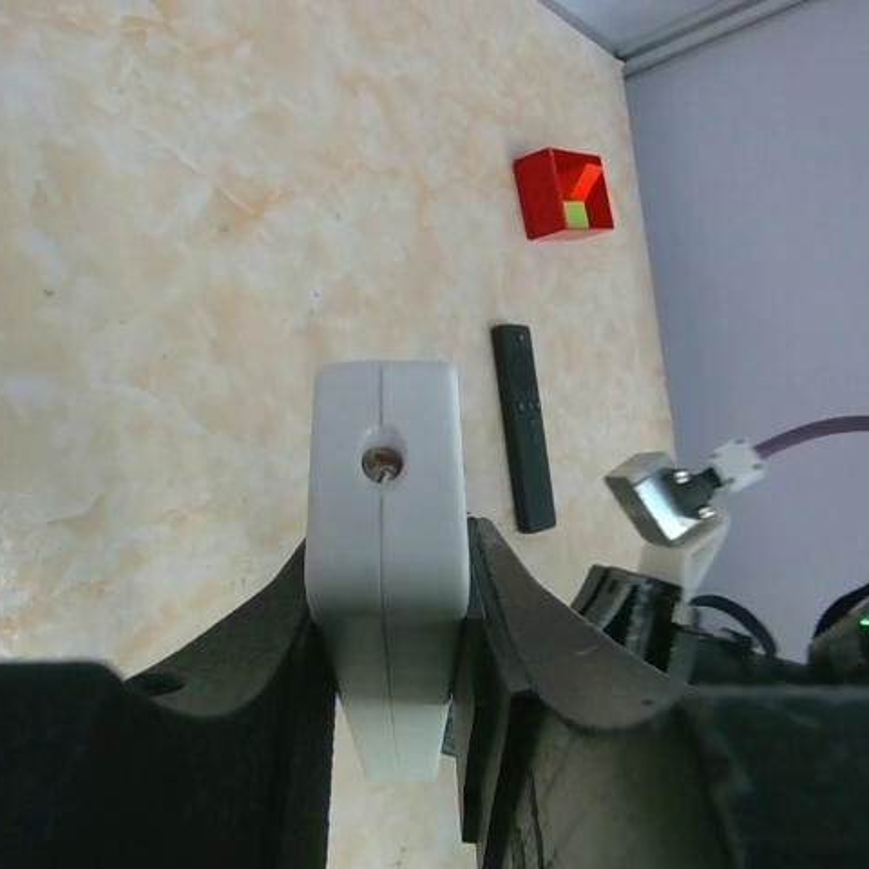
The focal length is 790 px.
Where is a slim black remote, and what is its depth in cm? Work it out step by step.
Pixel: (509, 335)
Edges: (509, 325), (537, 532)
Apparent size = √((537 − 509)² + (532 − 325)²) = 209 px
Real size ≈ 15.0 cm
Distance = focal length × real size / apparent size = 790 × 15.0 / 209 = 56.7 cm
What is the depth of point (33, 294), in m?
0.311
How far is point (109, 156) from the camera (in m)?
0.344
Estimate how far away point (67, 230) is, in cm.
32.5
